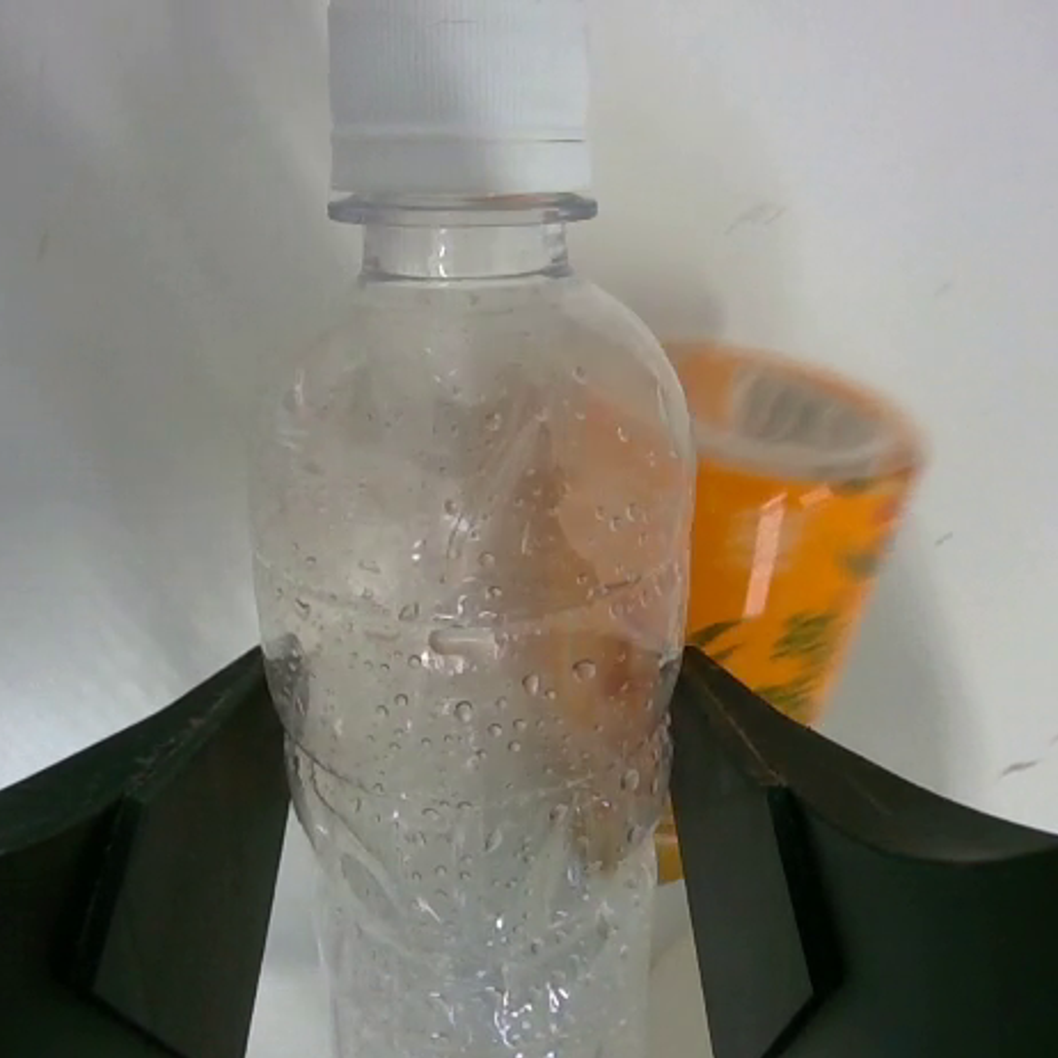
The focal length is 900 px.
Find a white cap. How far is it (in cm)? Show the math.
Pixel: (459, 97)
Edge pixels: (330, 97), (585, 97)
Span in pixels = 585 - 330 = 255 px
Real span: about 3.1 cm
Distance = focal length * real span / span in pixels = 900 * 3.1 / 255 = 10.9 cm
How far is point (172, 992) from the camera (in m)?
0.091
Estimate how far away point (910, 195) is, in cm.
22.9
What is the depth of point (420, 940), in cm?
12.9
